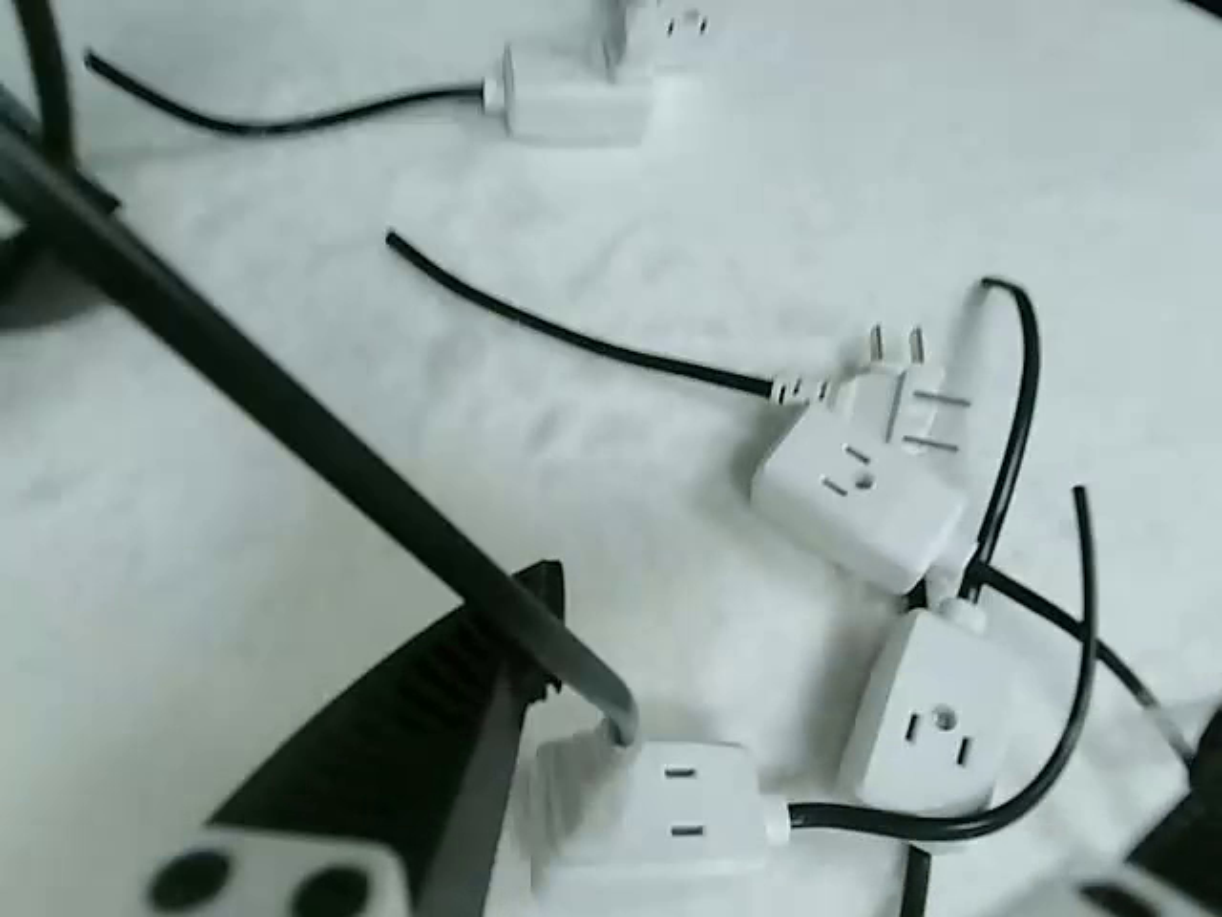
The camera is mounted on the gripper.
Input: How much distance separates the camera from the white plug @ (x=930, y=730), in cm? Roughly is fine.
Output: 20
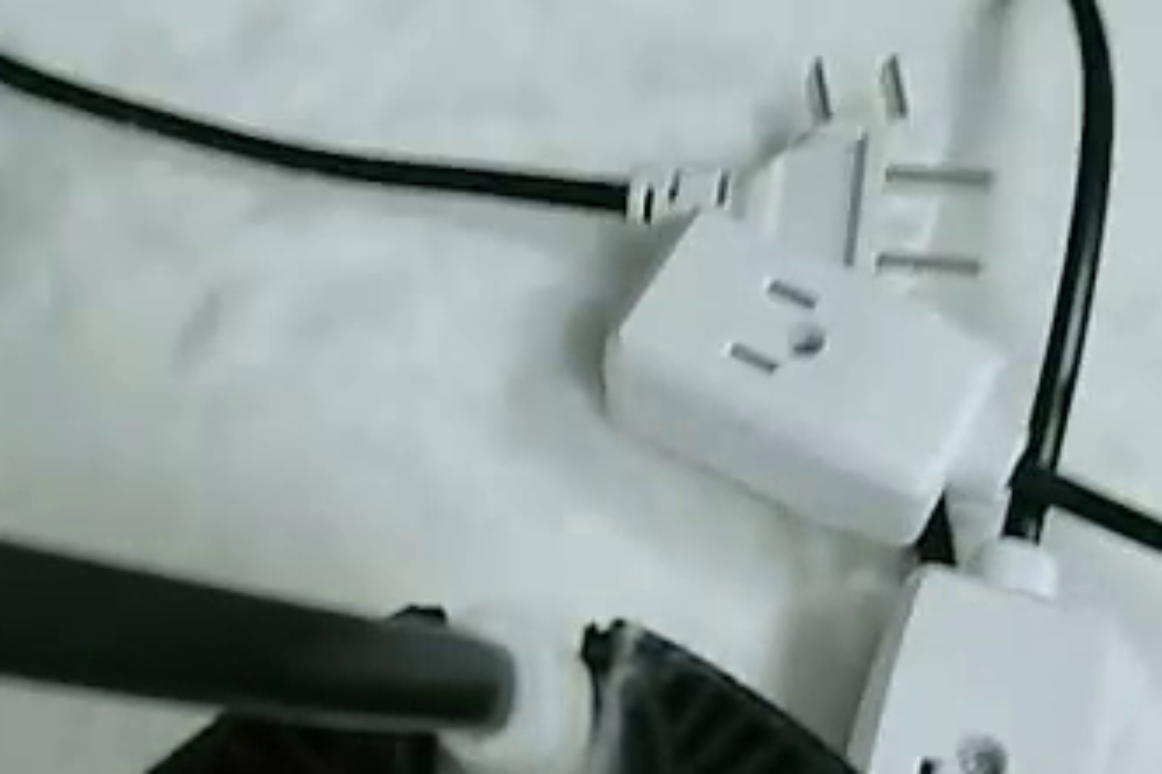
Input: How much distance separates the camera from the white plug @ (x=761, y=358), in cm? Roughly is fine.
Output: 22
